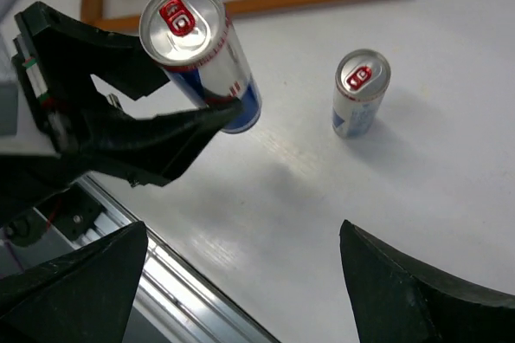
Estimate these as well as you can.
- How deep is the can near (188,34) relative to the fingertips, in the gripper's pointing direction? In centimetres, please. Answer in JSON.
- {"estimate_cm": 10.9}
- Left/right offset of the can near (188,34) with respect to the end effector? In centimetres, please. Answer in JSON. Positive means right.
- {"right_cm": -3.3}
